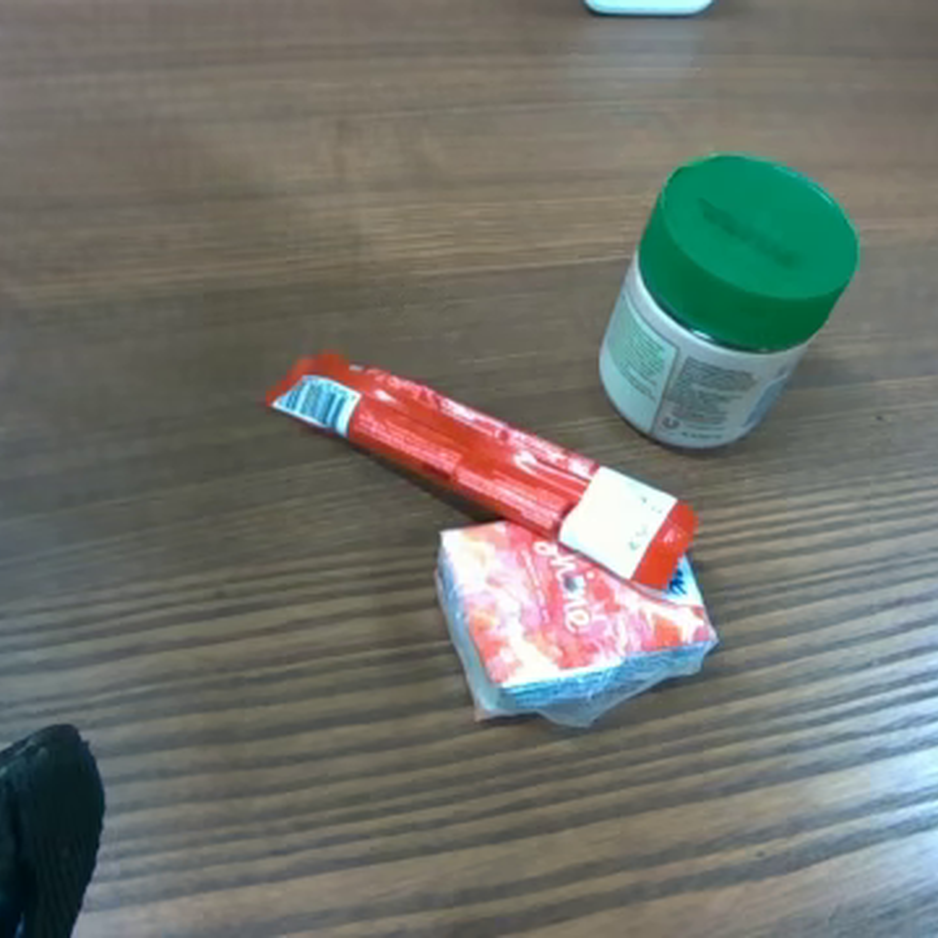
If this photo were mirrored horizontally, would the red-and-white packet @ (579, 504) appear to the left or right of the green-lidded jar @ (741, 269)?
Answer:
right
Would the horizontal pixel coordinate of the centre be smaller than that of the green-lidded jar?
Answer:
yes
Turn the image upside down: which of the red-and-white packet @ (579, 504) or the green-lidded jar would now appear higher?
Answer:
the red-and-white packet
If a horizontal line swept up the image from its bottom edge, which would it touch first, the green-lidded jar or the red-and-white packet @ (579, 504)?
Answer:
the red-and-white packet
